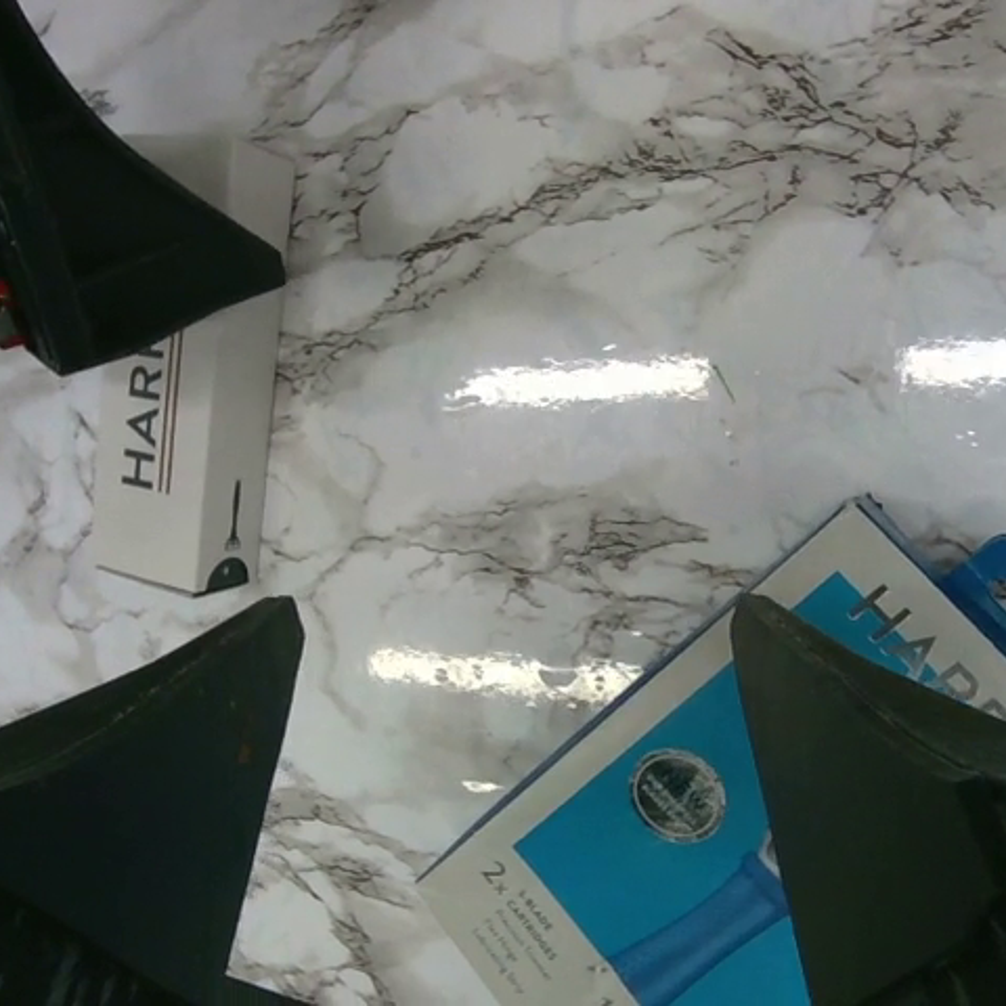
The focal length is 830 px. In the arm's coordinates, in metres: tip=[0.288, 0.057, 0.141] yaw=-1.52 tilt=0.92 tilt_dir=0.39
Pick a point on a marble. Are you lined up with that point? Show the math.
Marble: at (663, 277)
Spot straight below the gripper: (685, 556)
Gap right in the picture ≈ -0.006 m
Gap up in the picture ≈ 0.088 m
Picture right, in the arm's axes = (cos(yaw), sin(yaw)) = (cos(-1.52), sin(-1.52)) = (0.051, -0.999)
Picture up, in the arm's axes = (-sin(yaw), cos(yaw)) = (0.999, 0.051)
Move = gap right × picture right + gap up × picture up = -0.006 × (0.051, -0.999) + 0.088 × (0.999, 0.051) = (0.088, 0.010) m
Target = tip + move = (0.288, 0.057) + (0.088, 0.010) = (0.376, 0.067) m
Distance to move = √(0.088² + 0.010²) = 0.089 m
Lined up (within 0.02 m)? 0.089 ≥ 0.02, so no
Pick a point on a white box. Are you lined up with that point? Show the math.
White box: at (185, 424)
Spot straight below the gripper: (685, 556)
Gap right in the picture ≈ -0.177 m
Gap up in the picture ≈ 0.047 m
Picture right, in the arm's axes = (cos(yaw), sin(yaw)) = (cos(-1.52), sin(-1.52)) = (0.051, -0.999)
Picture up, in the arm's axes = (-sin(yaw), cos(yaw)) = (0.999, 0.051)
Move = gap right × picture right + gap up × picture up = -0.177 × (0.051, -0.999) + 0.047 × (0.999, 0.051) = (0.038, 0.179) m
Target = tip + move = (0.288, 0.057) + (0.038, 0.179) = (0.326, 0.236) m
Distance to move = √(0.038² + 0.179²) = 0.183 m
Lined up (within 0.02 m)? 0.183 ≥ 0.02, so no
